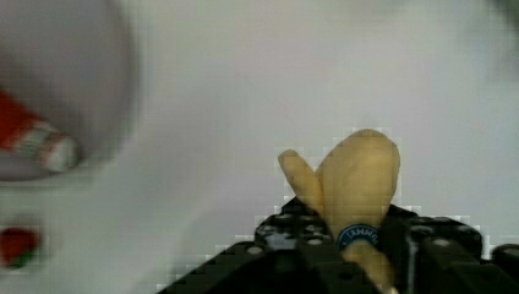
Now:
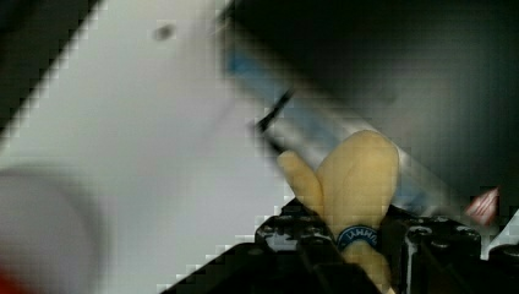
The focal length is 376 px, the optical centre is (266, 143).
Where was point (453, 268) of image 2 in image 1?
on the gripper
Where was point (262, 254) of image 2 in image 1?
on the gripper
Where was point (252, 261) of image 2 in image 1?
on the gripper
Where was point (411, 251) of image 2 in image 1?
on the gripper
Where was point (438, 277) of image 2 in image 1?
on the gripper
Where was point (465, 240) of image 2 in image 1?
on the gripper
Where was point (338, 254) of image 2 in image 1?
on the gripper
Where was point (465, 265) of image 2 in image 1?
on the gripper
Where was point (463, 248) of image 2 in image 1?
on the gripper
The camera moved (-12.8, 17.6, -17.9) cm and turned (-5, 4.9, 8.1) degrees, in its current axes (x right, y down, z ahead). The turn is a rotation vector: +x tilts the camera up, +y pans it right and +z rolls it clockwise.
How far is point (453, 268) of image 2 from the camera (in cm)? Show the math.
Match in image 1: it moves with the camera, so can't triangulate
Depth by eye ≈ 9.9 cm
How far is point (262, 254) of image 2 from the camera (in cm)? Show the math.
Match in image 1: it moves with the camera, so can't triangulate
Depth by eye ≈ 10.5 cm
